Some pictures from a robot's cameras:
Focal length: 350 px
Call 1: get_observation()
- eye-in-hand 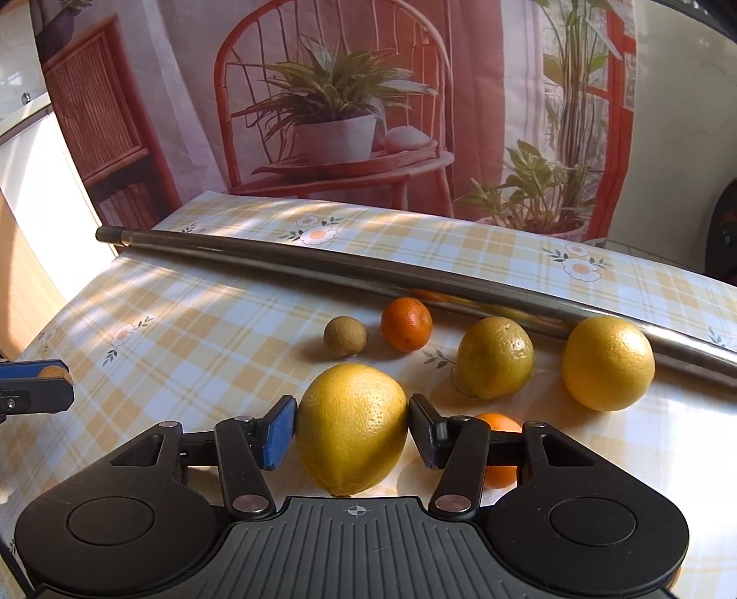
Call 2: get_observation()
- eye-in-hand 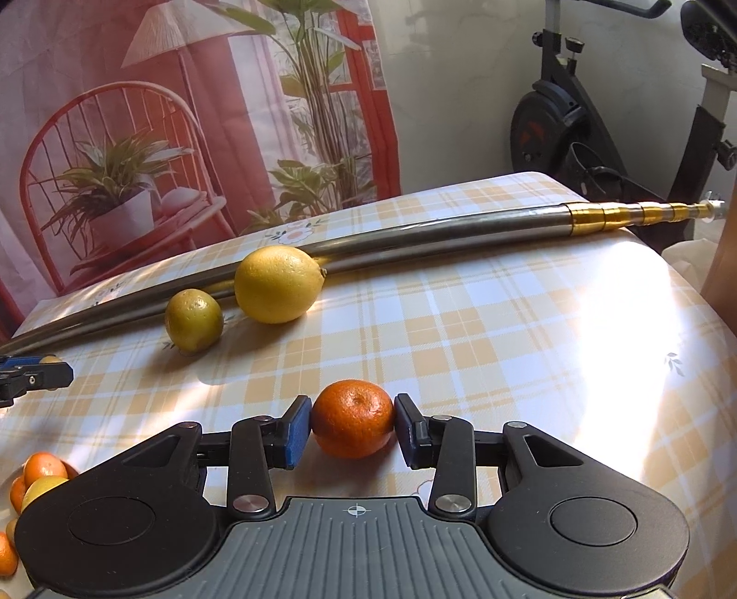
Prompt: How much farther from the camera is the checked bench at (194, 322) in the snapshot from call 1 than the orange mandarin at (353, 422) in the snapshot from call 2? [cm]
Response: 15.9 cm.

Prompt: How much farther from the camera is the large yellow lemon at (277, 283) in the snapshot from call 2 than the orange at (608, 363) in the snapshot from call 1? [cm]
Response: 7.4 cm.

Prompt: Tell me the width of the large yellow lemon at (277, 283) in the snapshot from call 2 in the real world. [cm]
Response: Approx. 5.8 cm.

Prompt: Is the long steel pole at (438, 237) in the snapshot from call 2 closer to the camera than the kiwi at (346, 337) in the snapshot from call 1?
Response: No.

